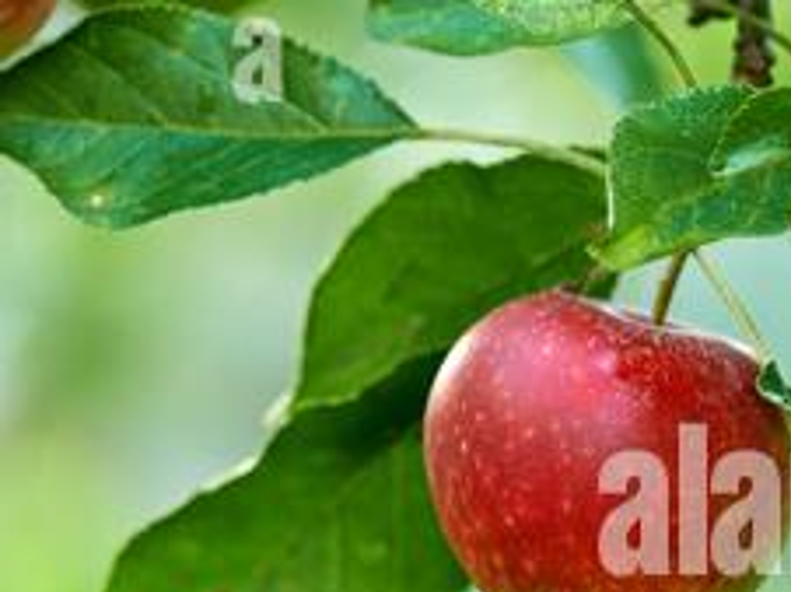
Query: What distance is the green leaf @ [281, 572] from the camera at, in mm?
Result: 802 mm
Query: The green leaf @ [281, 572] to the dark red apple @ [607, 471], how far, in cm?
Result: 11.7 cm
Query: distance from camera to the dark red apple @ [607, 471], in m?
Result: 0.711 m
